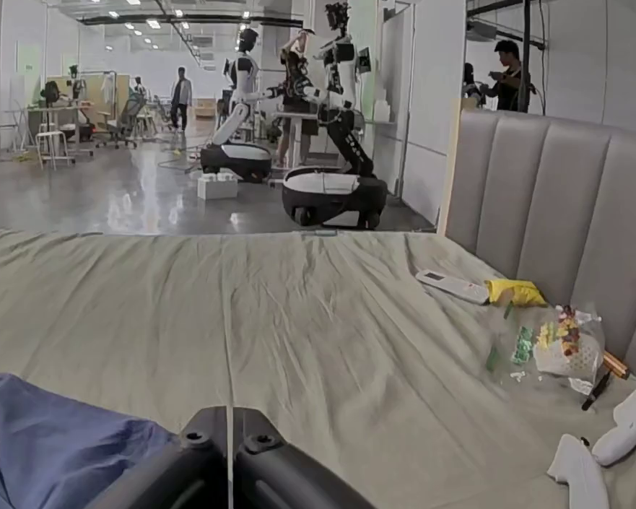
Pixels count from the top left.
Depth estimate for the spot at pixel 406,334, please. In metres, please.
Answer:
The camera is 0.612 metres from the spot at pixel 406,334.
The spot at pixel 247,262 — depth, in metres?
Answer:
Somewhere near 0.820 metres.
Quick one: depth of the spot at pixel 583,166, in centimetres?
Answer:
Maybe 63.9 centimetres.
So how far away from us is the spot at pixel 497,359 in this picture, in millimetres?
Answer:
558 millimetres, roughly.
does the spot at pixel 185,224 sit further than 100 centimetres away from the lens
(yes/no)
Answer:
Yes.
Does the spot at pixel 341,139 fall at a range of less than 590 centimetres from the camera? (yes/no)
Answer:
Yes.
